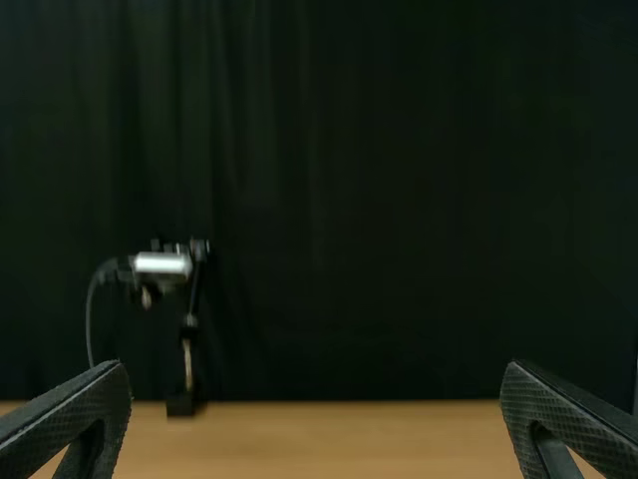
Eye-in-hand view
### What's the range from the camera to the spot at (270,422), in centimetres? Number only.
62.5

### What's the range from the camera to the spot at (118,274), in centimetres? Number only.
57.9

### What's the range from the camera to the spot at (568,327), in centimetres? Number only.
75.8

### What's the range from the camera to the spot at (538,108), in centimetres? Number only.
72.2

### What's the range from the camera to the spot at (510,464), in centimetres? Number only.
51.9

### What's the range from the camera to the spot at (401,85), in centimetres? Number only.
72.4

